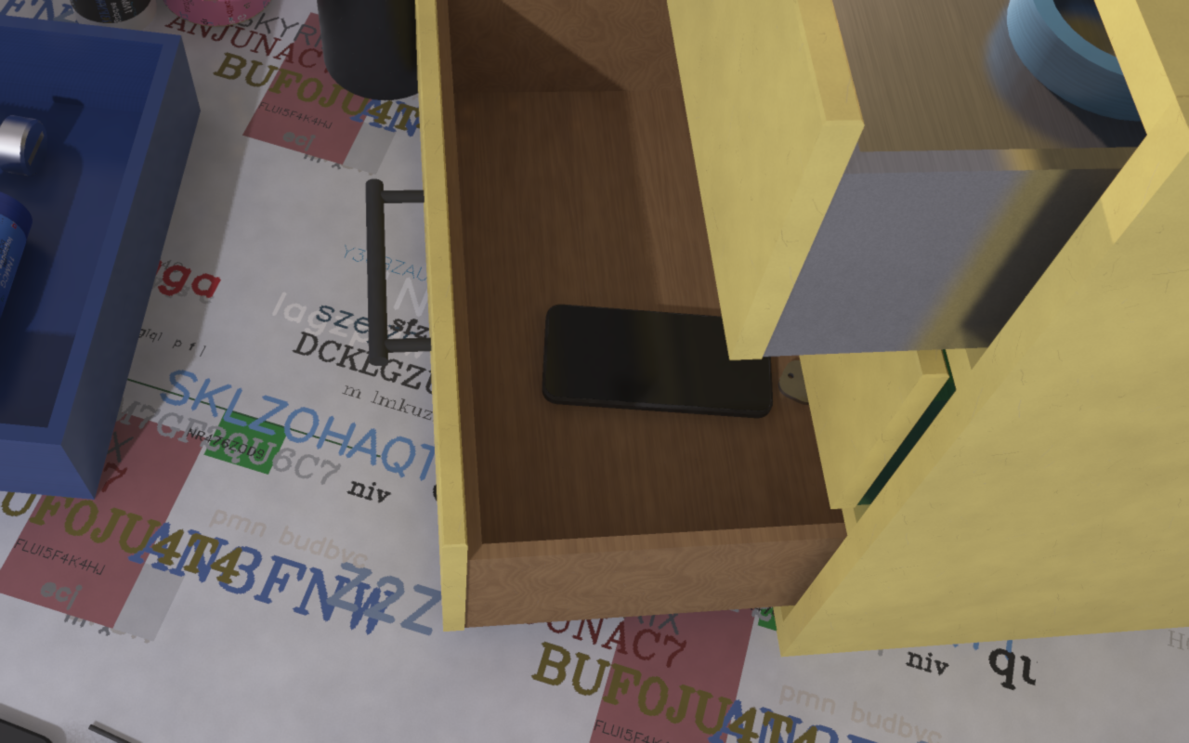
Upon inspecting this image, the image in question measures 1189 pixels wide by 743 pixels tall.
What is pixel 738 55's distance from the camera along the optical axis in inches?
17.03

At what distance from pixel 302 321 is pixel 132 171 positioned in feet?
0.454

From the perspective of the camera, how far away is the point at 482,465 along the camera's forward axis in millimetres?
763

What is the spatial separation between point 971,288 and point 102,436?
1.743ft

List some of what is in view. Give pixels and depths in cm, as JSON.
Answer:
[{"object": "phone", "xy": [649, 363], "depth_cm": 80.0}]

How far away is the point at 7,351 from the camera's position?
0.785 meters

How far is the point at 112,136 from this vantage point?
873 millimetres

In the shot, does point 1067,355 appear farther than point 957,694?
No

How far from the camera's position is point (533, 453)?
771 millimetres

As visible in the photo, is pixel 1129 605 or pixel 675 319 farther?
pixel 675 319

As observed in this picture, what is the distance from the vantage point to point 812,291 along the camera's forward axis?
1.405 ft

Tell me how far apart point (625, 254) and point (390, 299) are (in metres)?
0.160

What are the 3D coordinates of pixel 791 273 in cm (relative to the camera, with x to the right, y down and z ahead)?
(6.5, -3.2, 41.3)

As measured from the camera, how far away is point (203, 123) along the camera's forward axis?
88.9 cm

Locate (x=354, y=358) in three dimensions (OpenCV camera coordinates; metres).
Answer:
(-0.154, -0.008, 0.811)

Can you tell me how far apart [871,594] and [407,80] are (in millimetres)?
495

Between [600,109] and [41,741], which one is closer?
[41,741]

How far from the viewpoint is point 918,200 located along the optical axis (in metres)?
0.387
